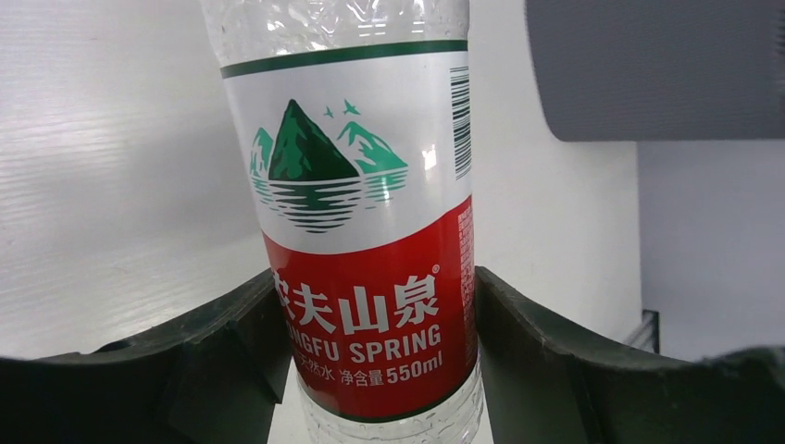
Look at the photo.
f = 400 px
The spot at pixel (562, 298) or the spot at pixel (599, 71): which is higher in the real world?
the spot at pixel (599, 71)
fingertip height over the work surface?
around 144 millimeters
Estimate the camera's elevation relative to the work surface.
around 262 millimeters
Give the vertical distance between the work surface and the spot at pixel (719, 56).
around 165 millimeters
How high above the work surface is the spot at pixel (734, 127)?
around 172 millimeters
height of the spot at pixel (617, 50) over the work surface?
around 89 millimeters
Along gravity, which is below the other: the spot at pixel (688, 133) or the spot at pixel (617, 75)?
the spot at pixel (617, 75)
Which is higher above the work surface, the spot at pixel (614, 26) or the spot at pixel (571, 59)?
the spot at pixel (614, 26)
